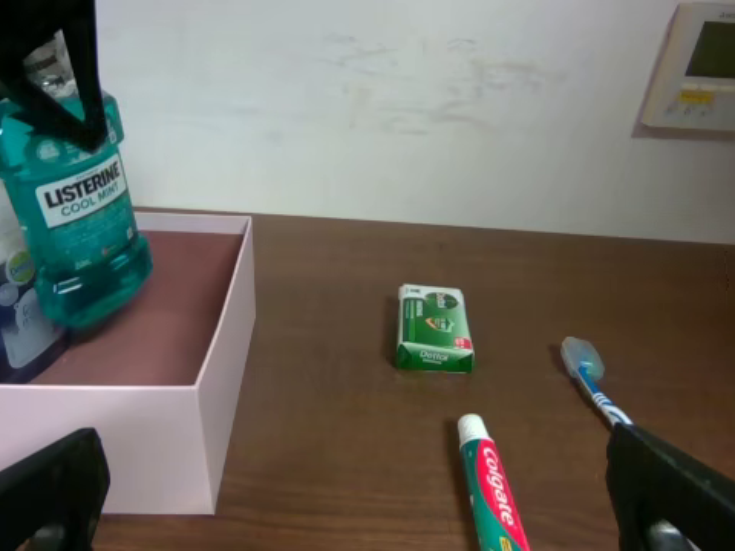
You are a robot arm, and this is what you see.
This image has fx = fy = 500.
which way from the toothpaste tube are the jaws in the image, right or left?
Answer:
left
To place the green carton at x=435, y=349 at the toothpaste tube, would a person move it down or up in the picture?
Answer:
down
Which sideways move, left or right, gets the gripper away from the green carton at x=435, y=349?
Answer:
left
